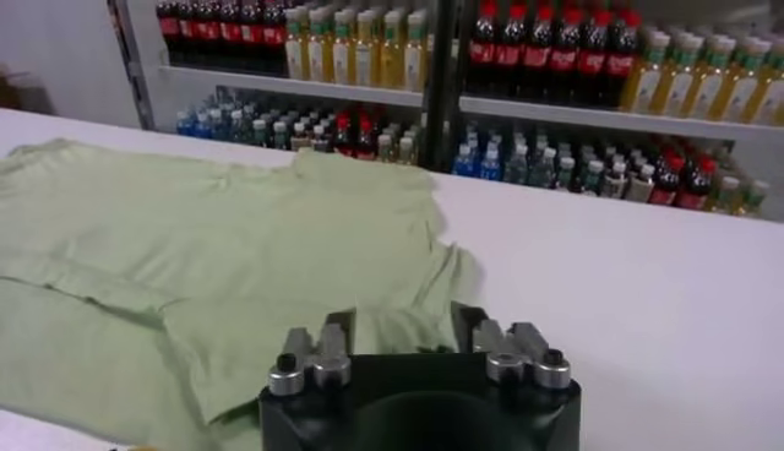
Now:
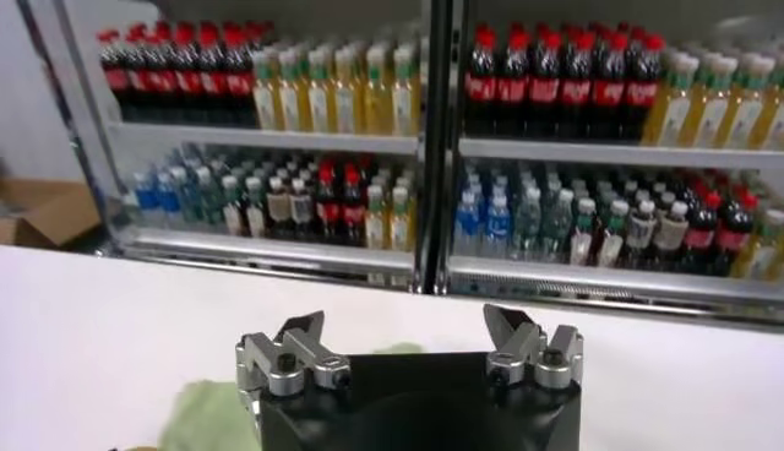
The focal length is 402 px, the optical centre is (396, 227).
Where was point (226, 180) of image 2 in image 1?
[255, 123]
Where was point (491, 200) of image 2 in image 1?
[485, 154]
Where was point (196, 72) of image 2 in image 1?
[237, 24]
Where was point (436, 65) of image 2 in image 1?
[445, 30]
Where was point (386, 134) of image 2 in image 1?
[397, 88]
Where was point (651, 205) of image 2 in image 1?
[622, 165]
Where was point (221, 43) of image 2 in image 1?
[260, 0]
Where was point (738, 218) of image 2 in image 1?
[696, 182]
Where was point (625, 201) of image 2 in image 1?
[601, 162]
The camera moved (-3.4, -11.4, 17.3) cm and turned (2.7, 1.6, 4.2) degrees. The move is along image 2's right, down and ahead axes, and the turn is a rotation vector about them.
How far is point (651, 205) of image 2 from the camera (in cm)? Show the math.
Same point in image 1: (622, 165)
Lens distortion: small
With the camera's turn undone = (622, 165) rotated by (-2.7, -1.6, -4.2) degrees = (602, 169)
Disparity in x = 602 − 651 = -49 px
Pixels from centre = 602 − 396 = 206 px
Depth = (focal length × move right − pixels from centre × move ahead) ÷ disparity = (402 × (-3.4) − 206 × 17.3) ÷ (-49) = (-1366.8 − 3563.8) ÷ (-49) = -4930.6 ÷ (-49) = 100.6 cm
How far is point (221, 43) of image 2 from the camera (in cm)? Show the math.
Same point in image 1: (260, 0)
Lens distortion: small
With the camera's turn undone = (260, 0) rotated by (-2.7, -1.6, -4.2) degrees = (235, 33)
Disparity in x = 235 − 221 = 14 px
Pixels from centre = 235 − 396 = -161 px
Depth = (focal length × move right − pixels from centre × move ahead) ÷ disparity = (402 × (-3.4) − (-161) × 17.3) ÷ 14 = (-1366.8 − (-2785.3)) ÷ 14 = 1418.5 ÷ 14 = 101.3 cm
